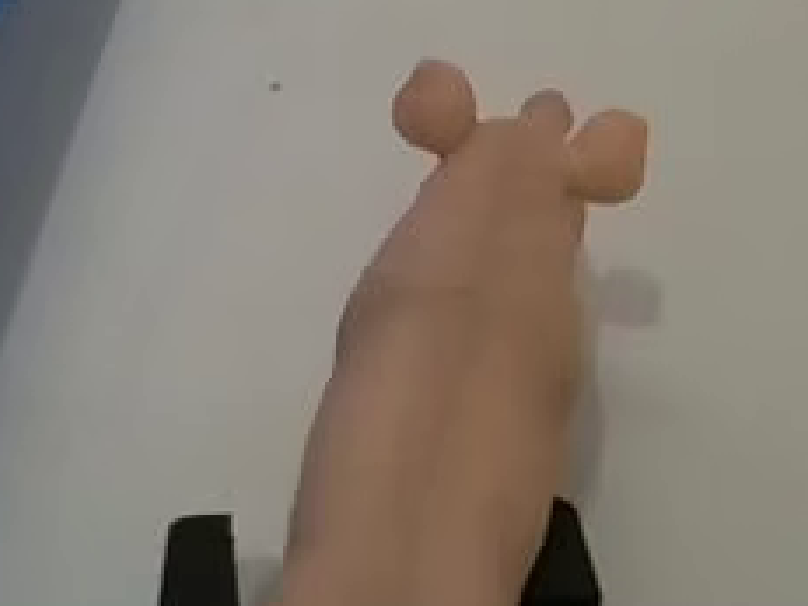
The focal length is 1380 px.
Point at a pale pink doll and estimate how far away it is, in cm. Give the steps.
Location: (445, 387)
Edge pixels: (312, 426), (559, 490)
Apparent span = √((559 − 312)² + (490 − 426)²) = 255 px
Real span ≈ 2.9 cm
Distance = focal length × real span / apparent span = 1380 × 2.9 / 255 = 15.7 cm
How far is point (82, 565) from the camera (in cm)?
18.9
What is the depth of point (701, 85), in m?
0.22
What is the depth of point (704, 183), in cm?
21.1
